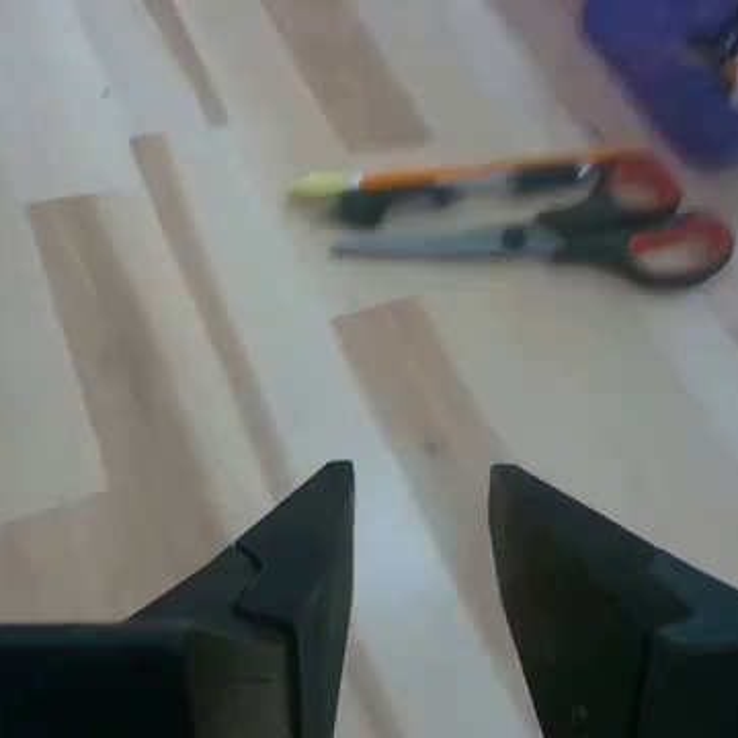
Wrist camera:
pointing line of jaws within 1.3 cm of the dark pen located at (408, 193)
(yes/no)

No

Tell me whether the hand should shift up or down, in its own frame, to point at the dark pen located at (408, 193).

Go up.

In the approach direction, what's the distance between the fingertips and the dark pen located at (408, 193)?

Looks like 19.5 cm.

